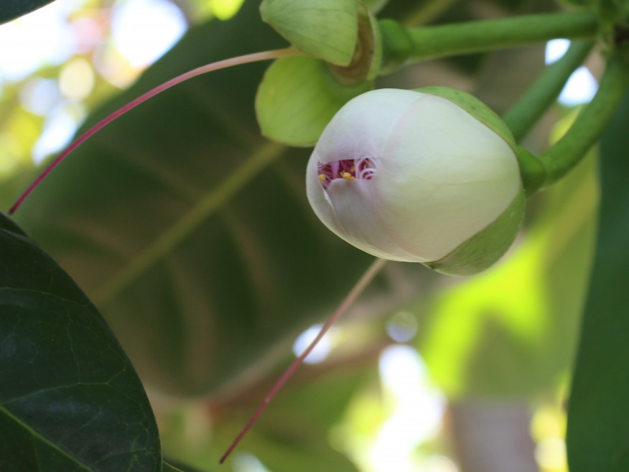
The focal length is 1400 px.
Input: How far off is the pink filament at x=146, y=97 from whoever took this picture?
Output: 0.362 m
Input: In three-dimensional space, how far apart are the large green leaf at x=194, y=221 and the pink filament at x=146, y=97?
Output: 0.260 m
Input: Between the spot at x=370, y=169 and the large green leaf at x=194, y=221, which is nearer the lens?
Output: the spot at x=370, y=169
